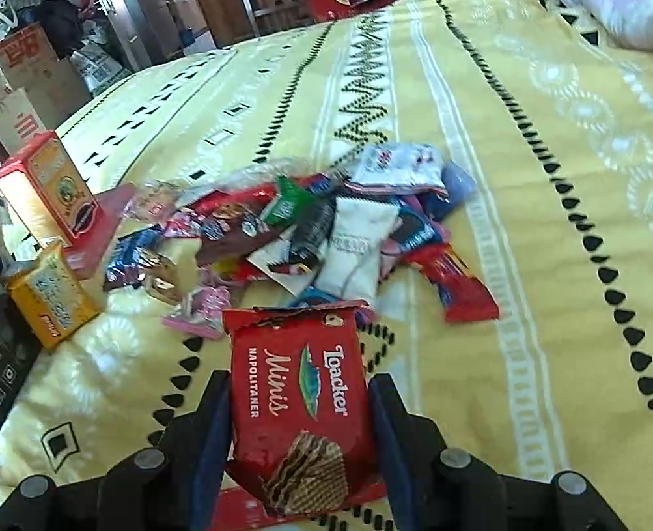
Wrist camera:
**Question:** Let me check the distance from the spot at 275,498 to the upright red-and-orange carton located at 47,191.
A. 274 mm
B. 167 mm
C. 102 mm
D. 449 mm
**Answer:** D

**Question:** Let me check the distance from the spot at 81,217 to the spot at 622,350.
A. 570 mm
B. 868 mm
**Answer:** A

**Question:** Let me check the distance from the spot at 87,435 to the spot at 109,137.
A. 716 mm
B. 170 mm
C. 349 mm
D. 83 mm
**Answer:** A

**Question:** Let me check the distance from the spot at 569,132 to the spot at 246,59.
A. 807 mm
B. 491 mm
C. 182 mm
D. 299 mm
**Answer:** A

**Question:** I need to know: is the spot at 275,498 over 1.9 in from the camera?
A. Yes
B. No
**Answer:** A

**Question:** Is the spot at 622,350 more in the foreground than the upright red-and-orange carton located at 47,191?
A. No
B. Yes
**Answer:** B

